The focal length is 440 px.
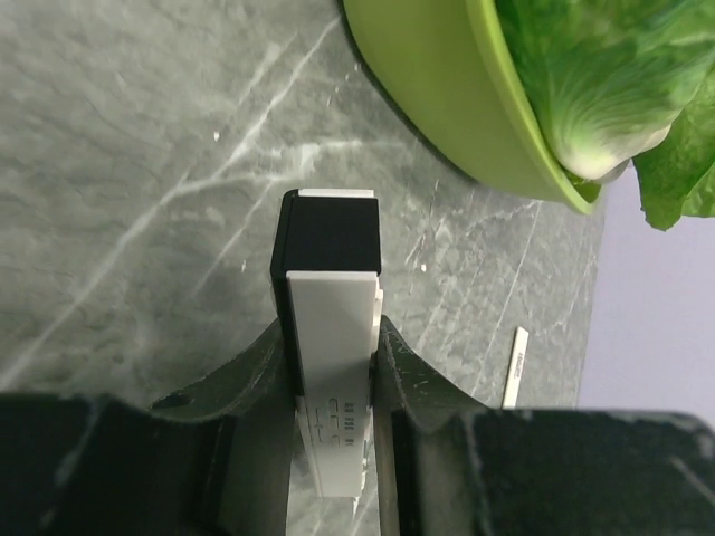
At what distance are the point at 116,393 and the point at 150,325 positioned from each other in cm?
2.3

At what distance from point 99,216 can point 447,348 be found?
0.250m

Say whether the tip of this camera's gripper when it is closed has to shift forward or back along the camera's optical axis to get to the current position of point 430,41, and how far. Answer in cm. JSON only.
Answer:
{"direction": "forward", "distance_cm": 2.9}

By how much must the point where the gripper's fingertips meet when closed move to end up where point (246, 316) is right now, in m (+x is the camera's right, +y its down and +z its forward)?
(-0.038, 0.001, 0.027)

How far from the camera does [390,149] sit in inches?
9.75

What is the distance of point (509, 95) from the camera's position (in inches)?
6.95

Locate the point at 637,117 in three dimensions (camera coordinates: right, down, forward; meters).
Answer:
(0.124, -0.068, 0.191)

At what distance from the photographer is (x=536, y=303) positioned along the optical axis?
494 mm

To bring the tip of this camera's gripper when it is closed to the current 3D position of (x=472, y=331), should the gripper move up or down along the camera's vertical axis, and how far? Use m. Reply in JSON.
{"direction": "down", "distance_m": 0.031}

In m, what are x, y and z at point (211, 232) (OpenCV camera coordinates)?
(-0.053, -0.014, 0.161)

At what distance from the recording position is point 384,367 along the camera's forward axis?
9.8 centimetres

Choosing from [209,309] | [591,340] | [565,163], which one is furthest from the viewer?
[591,340]

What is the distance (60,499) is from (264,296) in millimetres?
151

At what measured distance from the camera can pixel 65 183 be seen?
0.123 metres

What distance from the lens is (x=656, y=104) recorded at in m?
0.176

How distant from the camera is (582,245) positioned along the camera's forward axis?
0.670 meters

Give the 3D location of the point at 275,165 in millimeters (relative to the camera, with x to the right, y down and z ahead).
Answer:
(-34, -44, 183)

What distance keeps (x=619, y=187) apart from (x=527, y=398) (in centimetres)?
57.1

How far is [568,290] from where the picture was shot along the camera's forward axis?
23.95 inches

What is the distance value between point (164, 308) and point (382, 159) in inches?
5.68

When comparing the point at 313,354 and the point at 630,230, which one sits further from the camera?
the point at 630,230

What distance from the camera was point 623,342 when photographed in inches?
29.30

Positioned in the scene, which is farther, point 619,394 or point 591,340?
point 591,340

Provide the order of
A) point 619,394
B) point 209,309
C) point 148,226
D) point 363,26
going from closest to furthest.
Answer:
point 148,226 → point 209,309 → point 363,26 → point 619,394

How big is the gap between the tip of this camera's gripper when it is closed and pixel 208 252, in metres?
0.055

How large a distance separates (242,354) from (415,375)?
4.1cm

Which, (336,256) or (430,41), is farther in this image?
(430,41)
